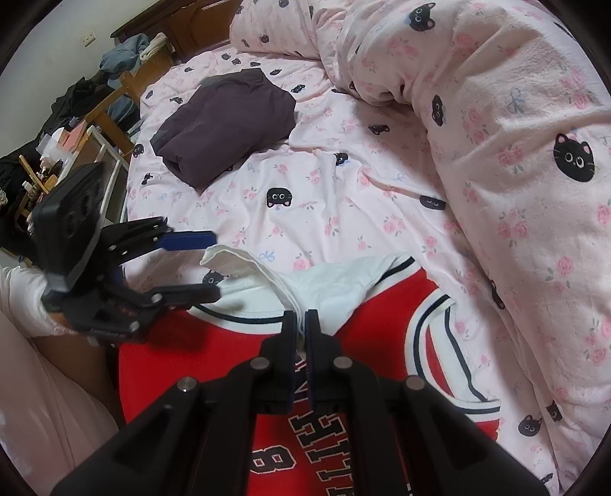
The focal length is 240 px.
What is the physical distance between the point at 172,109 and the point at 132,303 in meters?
0.488

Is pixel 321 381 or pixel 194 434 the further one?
pixel 321 381

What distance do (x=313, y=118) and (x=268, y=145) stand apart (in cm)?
9.0

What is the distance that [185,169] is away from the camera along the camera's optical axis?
260 mm

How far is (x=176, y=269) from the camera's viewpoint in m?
0.240

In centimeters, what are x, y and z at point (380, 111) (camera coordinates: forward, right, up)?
(31.3, 13.3, 23.5)

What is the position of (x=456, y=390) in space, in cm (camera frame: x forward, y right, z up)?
(14.0, 13.4, -11.4)

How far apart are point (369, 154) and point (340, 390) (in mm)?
287

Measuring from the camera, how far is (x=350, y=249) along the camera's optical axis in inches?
8.86

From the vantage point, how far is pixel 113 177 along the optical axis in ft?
1.896

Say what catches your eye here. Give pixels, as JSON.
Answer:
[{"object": "wooden chair", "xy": [114, 99]}, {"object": "dark wooden headboard", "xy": [183, 23]}, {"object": "plain pale wall", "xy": [57, 34]}, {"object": "cluttered table", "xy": [41, 168]}]

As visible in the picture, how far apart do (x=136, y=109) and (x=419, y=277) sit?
110.2 centimetres

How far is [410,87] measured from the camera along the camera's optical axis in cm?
18.8

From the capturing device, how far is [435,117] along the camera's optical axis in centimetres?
16.9

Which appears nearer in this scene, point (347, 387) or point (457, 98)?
point (347, 387)

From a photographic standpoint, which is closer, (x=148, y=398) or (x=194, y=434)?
(x=194, y=434)

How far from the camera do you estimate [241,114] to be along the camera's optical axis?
26.8cm

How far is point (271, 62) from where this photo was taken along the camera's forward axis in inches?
18.85
